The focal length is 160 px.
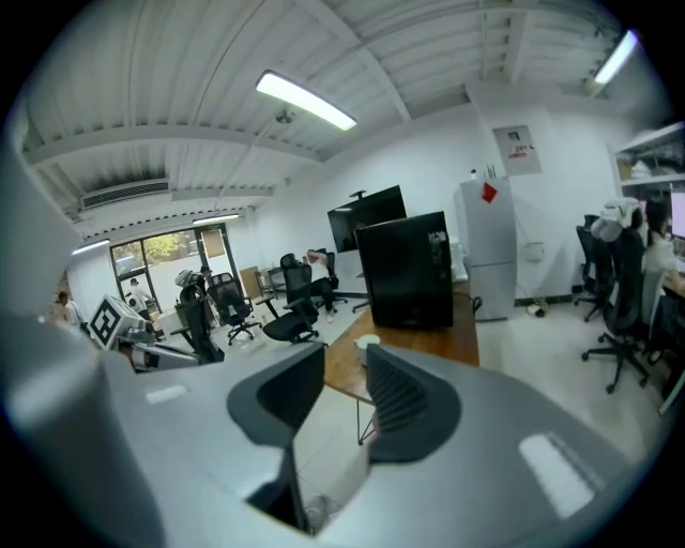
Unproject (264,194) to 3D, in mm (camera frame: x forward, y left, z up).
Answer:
(3617, 2097, 1889)

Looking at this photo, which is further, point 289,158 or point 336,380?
point 289,158

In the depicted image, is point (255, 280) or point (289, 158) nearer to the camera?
point (289, 158)

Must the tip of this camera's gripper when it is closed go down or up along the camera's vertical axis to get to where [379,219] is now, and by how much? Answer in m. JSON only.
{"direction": "up", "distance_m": 0.699}

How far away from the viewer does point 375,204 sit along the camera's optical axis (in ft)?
6.710

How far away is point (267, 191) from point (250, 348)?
3.639 metres

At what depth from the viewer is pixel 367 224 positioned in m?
2.196

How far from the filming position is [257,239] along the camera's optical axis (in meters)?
4.739

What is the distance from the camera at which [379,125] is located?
1945 mm

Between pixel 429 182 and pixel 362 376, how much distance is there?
2242mm

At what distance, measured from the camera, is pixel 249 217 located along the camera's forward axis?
4664 mm

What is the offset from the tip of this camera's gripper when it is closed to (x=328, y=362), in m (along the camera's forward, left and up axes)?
(0.485, 0.071, -0.325)

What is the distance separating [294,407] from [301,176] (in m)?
3.792

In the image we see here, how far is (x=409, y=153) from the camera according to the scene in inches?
73.08

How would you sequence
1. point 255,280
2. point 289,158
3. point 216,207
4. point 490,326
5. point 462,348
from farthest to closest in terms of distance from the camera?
point 255,280 > point 216,207 > point 289,158 > point 490,326 > point 462,348

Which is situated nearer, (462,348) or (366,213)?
(462,348)

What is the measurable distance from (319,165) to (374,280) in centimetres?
297.7

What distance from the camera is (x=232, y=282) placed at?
2136 mm

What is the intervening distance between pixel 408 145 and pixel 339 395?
2.981 m

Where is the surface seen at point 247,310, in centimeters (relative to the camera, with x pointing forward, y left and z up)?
(231.0, 160.7, -68.7)

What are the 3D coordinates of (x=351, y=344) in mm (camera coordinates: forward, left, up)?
(683, -19, -341)

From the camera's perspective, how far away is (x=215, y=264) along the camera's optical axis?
4186mm

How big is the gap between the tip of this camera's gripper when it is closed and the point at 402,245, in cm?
57.0

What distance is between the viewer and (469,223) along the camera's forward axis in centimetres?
132.3

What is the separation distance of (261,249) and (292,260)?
3.670m

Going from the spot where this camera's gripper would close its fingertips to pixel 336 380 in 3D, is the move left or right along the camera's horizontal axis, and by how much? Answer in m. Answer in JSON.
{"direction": "left", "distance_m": 0.030}

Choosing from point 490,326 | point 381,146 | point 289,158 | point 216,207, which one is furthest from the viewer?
point 216,207
